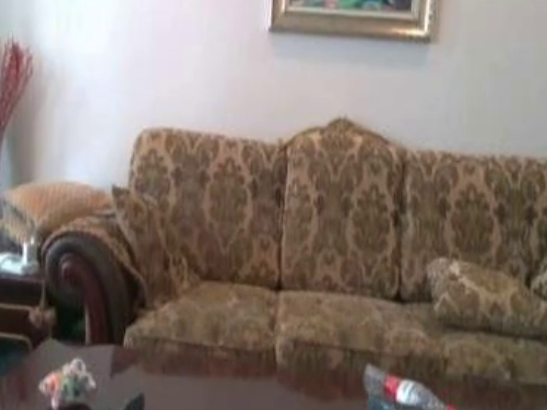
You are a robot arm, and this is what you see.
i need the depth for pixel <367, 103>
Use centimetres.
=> It's 250.5 cm away.
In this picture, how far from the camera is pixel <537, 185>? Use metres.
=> Somewhere near 2.201 m.
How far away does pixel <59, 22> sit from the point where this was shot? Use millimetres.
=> Looks like 2489 mm.
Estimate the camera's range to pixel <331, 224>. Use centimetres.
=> Close to 219.6 cm.
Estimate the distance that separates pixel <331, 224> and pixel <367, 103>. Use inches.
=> Estimated: 23.1 in.
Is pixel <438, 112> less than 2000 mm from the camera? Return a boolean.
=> False
